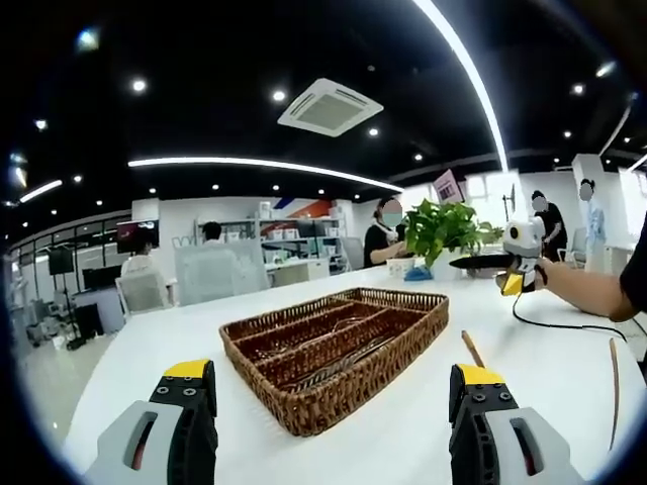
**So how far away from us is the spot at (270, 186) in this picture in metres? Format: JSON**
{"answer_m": 5.13}

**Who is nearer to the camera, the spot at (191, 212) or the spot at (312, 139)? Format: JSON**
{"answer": "spot at (312, 139)"}

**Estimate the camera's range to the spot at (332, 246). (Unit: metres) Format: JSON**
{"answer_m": 5.52}

